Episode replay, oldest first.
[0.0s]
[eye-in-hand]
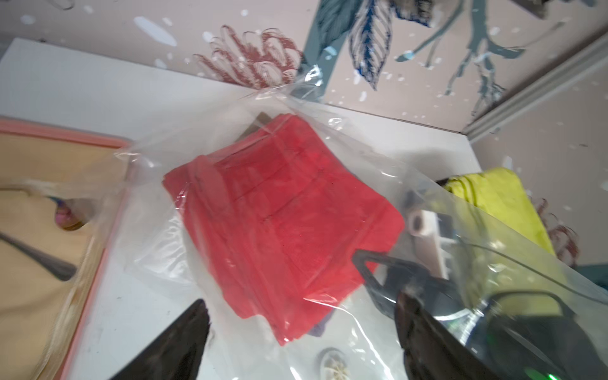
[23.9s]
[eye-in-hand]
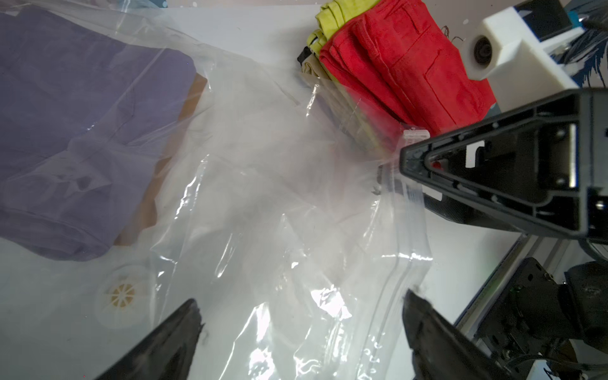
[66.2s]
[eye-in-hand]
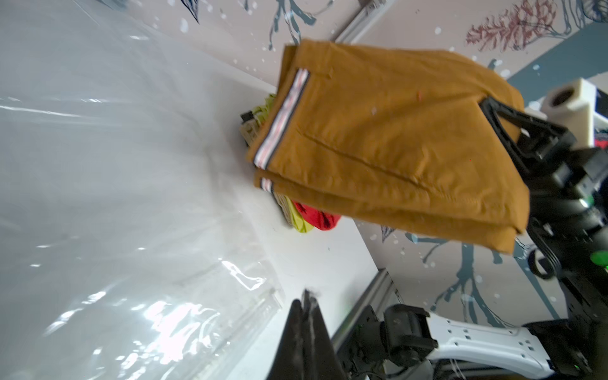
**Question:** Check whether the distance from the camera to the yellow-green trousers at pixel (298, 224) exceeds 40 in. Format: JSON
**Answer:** {"answer": false}

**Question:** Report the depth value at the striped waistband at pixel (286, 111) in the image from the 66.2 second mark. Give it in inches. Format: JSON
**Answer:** {"answer_in": 9.9}

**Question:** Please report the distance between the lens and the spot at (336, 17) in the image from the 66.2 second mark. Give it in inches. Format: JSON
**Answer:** {"answer_in": 28.6}

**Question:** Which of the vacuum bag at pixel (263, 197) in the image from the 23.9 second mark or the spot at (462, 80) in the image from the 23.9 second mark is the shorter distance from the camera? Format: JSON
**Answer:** {"answer": "vacuum bag at pixel (263, 197) in the image from the 23.9 second mark"}

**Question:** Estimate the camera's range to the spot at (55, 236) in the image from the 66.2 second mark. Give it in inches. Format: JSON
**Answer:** {"answer_in": 8.6}

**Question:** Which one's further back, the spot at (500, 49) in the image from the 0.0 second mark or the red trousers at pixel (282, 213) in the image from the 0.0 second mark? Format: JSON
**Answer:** {"answer": "spot at (500, 49) in the image from the 0.0 second mark"}

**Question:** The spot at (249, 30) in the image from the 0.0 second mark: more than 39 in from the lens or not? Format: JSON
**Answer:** {"answer": false}

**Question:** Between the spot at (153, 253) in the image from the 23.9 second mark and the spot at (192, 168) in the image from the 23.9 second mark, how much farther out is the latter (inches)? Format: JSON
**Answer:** {"answer_in": 2.1}

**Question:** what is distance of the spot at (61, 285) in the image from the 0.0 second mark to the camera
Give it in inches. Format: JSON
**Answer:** {"answer_in": 10.0}

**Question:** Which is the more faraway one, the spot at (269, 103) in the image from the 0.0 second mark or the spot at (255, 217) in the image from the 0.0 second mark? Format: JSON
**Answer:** {"answer": "spot at (269, 103) in the image from the 0.0 second mark"}

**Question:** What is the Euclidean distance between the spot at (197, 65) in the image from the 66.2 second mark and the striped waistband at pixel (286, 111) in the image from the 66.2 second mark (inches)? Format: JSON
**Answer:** {"answer_in": 16.1}

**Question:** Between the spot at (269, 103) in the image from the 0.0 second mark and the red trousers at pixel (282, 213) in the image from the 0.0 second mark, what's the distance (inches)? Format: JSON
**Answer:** {"answer_in": 11.8}

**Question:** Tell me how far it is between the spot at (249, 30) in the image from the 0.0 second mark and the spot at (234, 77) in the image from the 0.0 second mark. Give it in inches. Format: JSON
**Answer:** {"answer_in": 4.0}

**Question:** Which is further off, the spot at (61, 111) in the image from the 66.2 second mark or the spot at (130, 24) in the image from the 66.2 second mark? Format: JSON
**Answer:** {"answer": "spot at (130, 24) in the image from the 66.2 second mark"}

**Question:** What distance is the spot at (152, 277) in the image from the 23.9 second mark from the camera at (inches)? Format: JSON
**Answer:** {"answer_in": 9.2}

